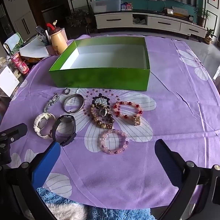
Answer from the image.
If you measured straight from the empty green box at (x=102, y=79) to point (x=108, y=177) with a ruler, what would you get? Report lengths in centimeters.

22.6 centimeters

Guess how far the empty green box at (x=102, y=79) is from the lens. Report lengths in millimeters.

279 millimeters

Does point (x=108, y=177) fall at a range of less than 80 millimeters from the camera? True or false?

False

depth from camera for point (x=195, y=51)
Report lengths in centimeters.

119.0 centimeters

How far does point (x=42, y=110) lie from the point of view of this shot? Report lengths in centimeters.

29.8 centimeters

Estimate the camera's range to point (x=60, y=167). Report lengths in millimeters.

205 millimeters

